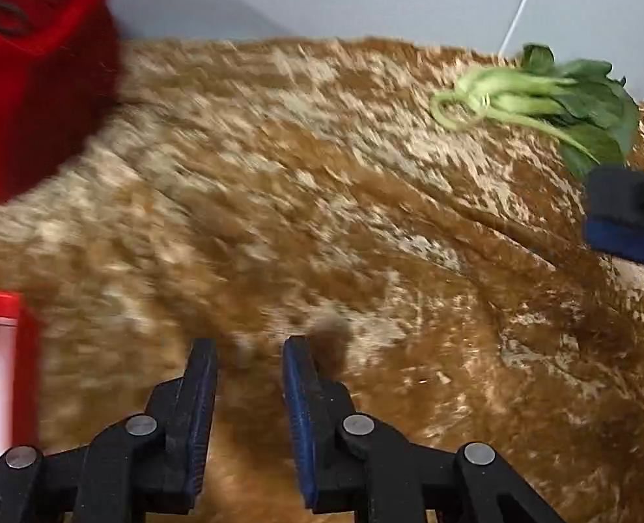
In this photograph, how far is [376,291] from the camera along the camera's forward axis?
0.192 m

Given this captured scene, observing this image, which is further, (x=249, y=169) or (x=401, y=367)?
(x=249, y=169)

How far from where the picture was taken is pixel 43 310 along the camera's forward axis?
0.142m

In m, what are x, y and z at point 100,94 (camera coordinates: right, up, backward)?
(-0.119, 0.093, -0.183)

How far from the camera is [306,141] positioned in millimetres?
203

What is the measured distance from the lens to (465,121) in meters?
0.277

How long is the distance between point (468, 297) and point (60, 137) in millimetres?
225

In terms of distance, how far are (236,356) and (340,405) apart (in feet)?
0.267

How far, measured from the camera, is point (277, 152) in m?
0.211

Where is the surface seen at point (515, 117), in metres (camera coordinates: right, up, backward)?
(0.155, 0.107, -0.274)

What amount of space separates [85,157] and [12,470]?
18.1cm

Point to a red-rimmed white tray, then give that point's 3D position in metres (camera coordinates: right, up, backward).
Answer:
(25,371), at (-0.110, -0.044, -0.118)

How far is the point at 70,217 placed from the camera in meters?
0.166

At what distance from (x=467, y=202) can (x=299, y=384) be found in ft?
0.566

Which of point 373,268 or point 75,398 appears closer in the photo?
point 75,398

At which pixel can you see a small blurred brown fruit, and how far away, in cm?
(329, 338), 17.6 cm

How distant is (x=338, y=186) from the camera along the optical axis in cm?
21.2

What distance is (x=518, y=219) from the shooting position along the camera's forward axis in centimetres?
23.2
